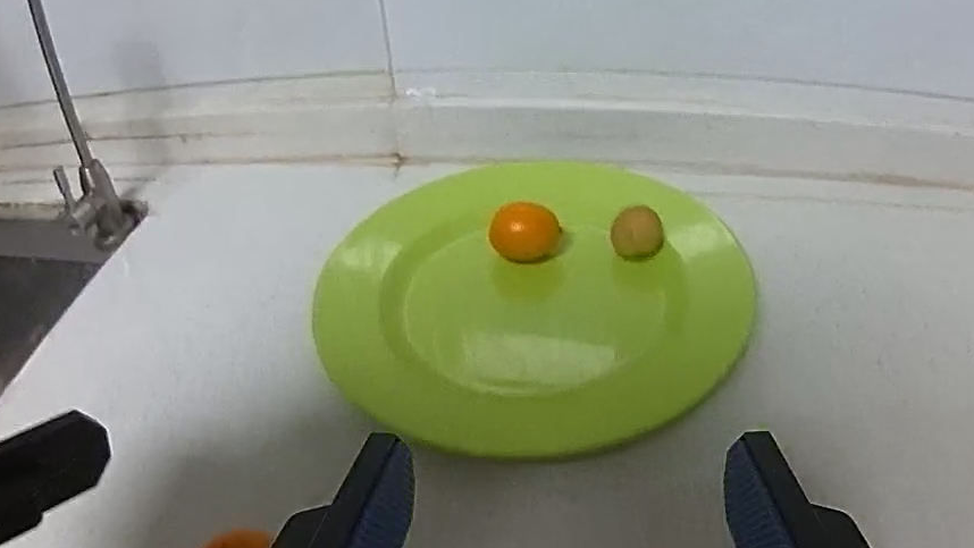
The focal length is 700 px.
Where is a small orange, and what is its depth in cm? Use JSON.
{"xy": [523, 233], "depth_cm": 36.0}
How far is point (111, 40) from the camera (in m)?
0.45
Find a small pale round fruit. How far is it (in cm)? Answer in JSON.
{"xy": [637, 233], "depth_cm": 36.6}
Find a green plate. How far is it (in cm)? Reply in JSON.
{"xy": [467, 351], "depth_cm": 32.5}
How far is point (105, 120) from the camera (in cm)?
48.7
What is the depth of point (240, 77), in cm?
46.8
